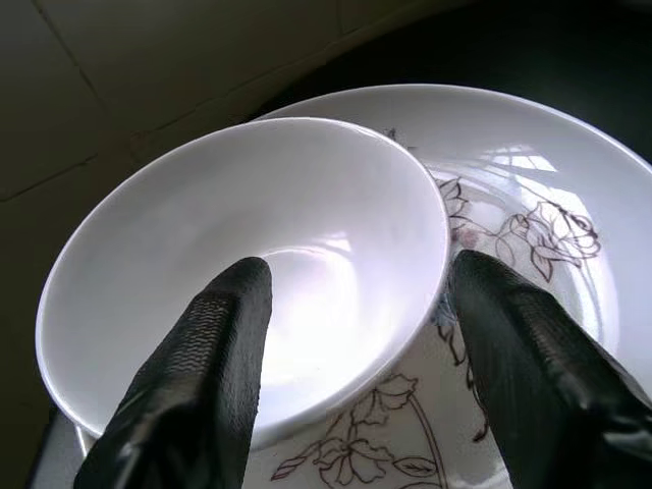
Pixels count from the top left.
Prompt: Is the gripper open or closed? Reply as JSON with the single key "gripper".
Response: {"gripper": "open"}

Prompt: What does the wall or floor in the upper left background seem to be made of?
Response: It seems to be made of square tiles with thin dark joints between them.

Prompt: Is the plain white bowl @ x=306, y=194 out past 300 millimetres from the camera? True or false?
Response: false

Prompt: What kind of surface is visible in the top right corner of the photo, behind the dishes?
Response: A dark, nearly black surface

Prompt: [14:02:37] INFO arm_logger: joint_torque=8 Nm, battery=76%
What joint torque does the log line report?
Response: The log line reports a joint torque of 8 Nm.

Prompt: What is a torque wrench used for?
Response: A torque wrench is used to tighten a bolt or nut to a specific torque.

